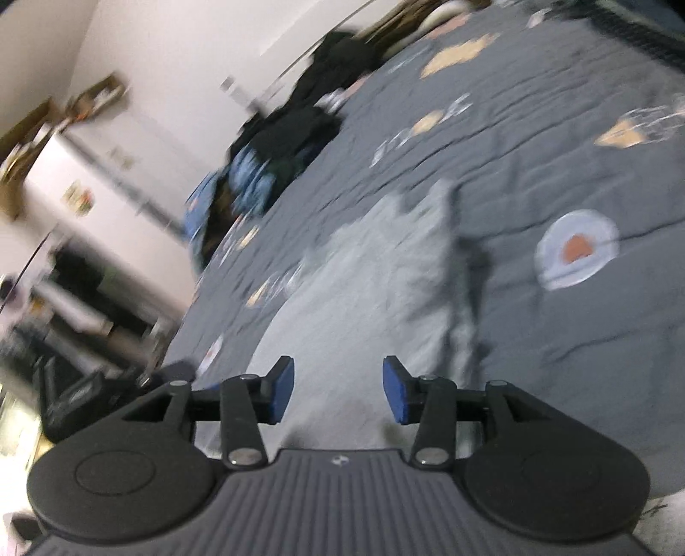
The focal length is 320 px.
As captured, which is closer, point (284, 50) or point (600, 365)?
point (600, 365)

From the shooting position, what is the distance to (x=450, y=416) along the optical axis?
0.228ft

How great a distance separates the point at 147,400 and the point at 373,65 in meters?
1.426

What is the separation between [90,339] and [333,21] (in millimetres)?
2259

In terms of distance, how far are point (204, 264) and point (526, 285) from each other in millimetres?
1326

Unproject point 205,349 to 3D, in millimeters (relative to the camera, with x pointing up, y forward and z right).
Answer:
(-116, 552, -254)

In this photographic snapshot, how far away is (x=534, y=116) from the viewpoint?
0.277 meters

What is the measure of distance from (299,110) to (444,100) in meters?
0.530

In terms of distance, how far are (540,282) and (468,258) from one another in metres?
0.071

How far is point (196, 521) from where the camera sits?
0.123 ft

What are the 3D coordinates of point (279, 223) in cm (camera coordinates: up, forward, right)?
(13.7, 66.0, -13.0)

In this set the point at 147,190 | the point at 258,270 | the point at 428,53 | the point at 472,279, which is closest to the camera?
the point at 472,279

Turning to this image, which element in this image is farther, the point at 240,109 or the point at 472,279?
the point at 240,109

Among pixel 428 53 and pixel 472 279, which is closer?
pixel 472 279

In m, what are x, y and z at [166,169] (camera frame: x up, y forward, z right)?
(0.869, 1.976, -1.278)

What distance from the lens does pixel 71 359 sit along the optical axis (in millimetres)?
1425

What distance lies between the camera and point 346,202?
1.583ft

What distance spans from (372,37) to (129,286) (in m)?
1.950

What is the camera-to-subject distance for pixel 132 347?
1.732 m

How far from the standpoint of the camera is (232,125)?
1.919 meters

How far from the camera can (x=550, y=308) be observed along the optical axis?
6.67 inches

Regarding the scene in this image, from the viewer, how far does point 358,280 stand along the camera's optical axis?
0.861ft

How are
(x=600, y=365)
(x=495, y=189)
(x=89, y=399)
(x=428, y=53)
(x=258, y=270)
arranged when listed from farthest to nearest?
(x=428, y=53)
(x=258, y=270)
(x=495, y=189)
(x=89, y=399)
(x=600, y=365)
